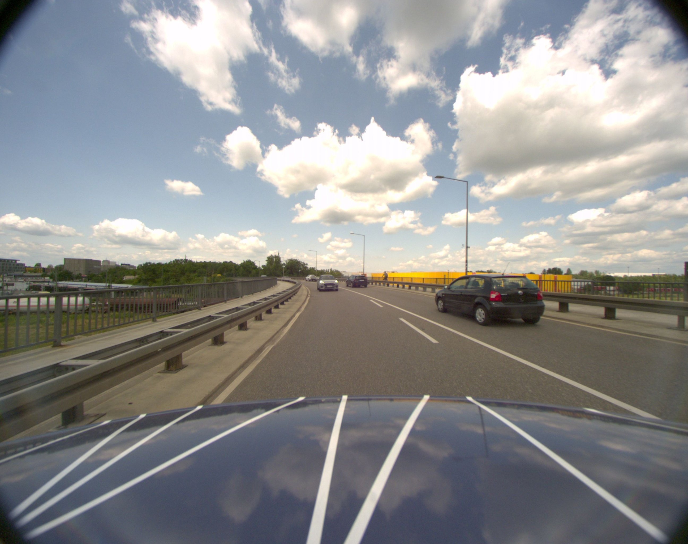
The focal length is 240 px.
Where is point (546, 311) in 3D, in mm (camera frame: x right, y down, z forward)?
(4421, 819, 5313)

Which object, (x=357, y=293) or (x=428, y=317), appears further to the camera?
(x=357, y=293)

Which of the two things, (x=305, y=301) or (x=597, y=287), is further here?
(x=305, y=301)

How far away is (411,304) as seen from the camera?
495 inches

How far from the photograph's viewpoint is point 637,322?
7019 millimetres

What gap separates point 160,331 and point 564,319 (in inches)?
383

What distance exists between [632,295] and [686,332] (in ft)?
10.9

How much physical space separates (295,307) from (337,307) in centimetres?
210

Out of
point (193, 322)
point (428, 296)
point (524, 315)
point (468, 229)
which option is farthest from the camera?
point (468, 229)

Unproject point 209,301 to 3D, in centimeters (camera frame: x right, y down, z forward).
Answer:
(-563, 109, 1002)

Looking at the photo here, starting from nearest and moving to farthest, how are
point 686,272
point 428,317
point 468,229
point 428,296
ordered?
point 428,317 < point 686,272 < point 428,296 < point 468,229

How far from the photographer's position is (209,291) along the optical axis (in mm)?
9909

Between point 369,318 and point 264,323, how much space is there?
3.77 meters

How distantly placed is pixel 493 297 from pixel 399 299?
8458mm

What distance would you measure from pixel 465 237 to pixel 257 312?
16.8 metres

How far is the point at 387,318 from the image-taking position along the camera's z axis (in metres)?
8.90

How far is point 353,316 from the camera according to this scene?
31.8ft

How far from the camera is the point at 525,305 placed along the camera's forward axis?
542 centimetres

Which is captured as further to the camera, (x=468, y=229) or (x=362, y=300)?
(x=468, y=229)

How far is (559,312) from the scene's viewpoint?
17.4 feet

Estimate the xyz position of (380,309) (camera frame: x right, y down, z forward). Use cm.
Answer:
(160, 161, 1104)

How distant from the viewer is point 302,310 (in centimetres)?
1133

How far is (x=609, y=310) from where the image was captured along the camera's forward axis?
6497mm
